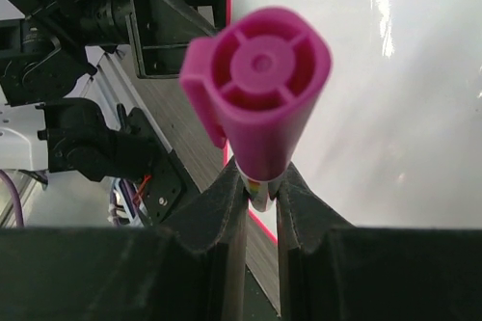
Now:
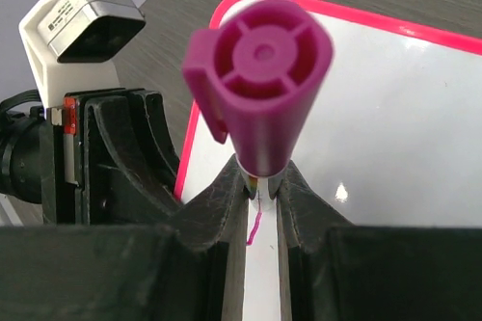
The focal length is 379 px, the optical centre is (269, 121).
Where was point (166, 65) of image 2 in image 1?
out of view
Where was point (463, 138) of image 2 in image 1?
out of view
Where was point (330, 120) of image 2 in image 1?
out of view
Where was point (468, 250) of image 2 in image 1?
on the gripper
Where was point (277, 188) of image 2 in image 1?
on the gripper
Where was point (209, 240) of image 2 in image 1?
on the gripper
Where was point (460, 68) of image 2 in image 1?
out of view
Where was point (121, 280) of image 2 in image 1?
on the gripper
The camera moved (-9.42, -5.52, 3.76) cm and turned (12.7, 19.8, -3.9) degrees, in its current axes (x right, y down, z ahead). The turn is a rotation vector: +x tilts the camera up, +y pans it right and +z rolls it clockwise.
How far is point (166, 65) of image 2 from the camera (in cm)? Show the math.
Same point in image 1: out of view, so can't triangulate
Estimated depth ≈ 49.8 cm
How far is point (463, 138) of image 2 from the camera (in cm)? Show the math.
Same point in image 1: out of view, so can't triangulate
Estimated depth ≈ 15.0 cm
